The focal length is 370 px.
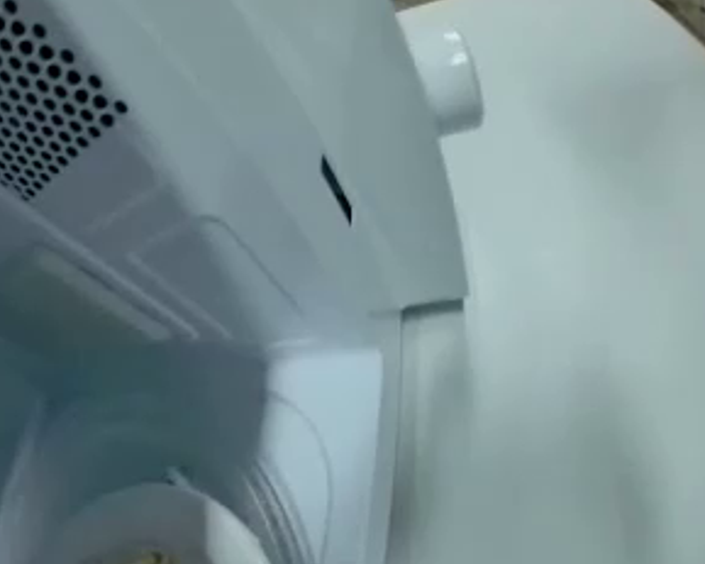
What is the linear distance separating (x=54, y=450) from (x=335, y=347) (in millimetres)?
199

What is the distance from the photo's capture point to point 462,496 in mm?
141

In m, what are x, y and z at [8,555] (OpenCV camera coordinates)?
(-0.222, 0.167, 0.126)

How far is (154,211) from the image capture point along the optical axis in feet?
0.287

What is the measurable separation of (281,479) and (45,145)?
0.128 metres

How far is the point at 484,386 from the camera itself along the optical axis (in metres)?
0.171

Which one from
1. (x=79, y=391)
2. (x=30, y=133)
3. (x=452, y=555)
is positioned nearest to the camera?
(x=30, y=133)

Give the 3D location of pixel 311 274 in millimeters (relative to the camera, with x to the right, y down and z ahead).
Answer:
(-12, -2, 108)

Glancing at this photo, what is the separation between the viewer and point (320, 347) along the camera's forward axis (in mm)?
142

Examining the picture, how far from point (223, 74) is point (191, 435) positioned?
0.139 meters

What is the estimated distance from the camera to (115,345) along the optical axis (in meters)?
0.147

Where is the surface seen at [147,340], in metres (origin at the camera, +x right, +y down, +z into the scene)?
(-0.088, 0.022, 0.144)

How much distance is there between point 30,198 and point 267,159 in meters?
0.065

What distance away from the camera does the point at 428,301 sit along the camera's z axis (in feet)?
0.617

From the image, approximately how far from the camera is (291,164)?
9.6 cm

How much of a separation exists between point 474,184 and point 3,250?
0.839 feet

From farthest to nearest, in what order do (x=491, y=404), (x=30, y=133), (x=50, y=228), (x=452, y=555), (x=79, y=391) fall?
(x=79, y=391)
(x=491, y=404)
(x=452, y=555)
(x=50, y=228)
(x=30, y=133)

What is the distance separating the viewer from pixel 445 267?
17.2 centimetres

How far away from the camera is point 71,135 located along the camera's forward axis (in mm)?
68

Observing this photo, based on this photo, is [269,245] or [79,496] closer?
[269,245]

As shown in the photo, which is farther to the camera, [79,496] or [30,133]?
[79,496]

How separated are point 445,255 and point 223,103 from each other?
0.116 meters
